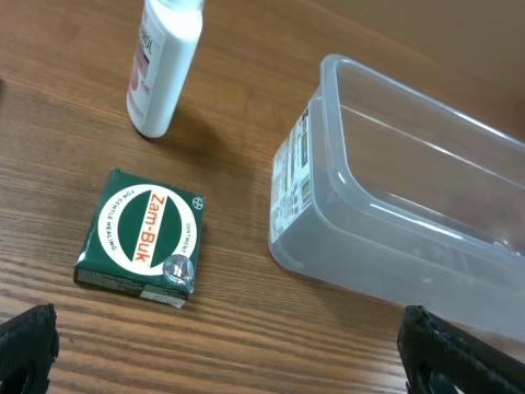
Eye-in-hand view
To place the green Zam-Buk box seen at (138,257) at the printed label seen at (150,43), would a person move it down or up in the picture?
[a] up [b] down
[a]
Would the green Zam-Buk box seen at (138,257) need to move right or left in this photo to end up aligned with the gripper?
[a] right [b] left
[a]
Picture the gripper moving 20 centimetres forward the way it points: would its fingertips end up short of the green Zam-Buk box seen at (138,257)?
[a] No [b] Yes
[a]
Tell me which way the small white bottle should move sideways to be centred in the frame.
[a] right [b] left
[a]
